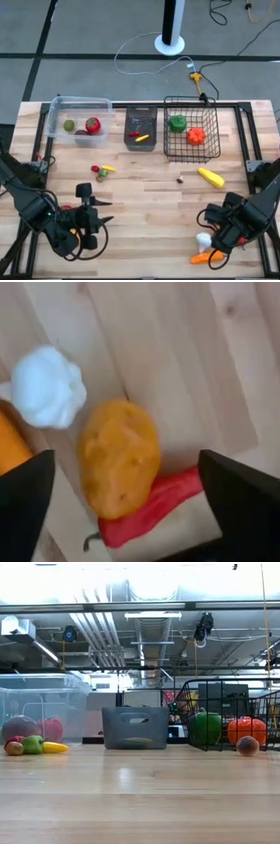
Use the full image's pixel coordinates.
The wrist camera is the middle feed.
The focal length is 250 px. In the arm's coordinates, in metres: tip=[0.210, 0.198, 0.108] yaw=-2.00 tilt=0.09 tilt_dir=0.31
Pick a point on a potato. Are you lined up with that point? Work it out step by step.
Potato: pixel (118, 457)
Spot straight below the gripper: (130, 414)
Error right in the image ≈ -0.008 m
Error up in the image ≈ -0.026 m
Image right, in the arm's axes = (cos(yaw), sin(yaw)) = (cos(-2.00), sin(-2.00)) = (-0.416, -0.909)
Image up, in the arm's axes = (-sin(yaw), cos(yaw)) = (0.909, -0.416)
Move = error right · image right + error up · image up = -0.008 · (-0.416, -0.909) + (-0.026) · (0.909, -0.416) = (-0.020, 0.018) m
Target = tip + move = (0.210, 0.198) + (-0.020, 0.018) = (0.190, 0.216) m
Distance to move = √((-0.020)² + 0.018²) = 0.027 m
Lined up (within 0.02 m)? 0.027 ≥ 0.02, so no
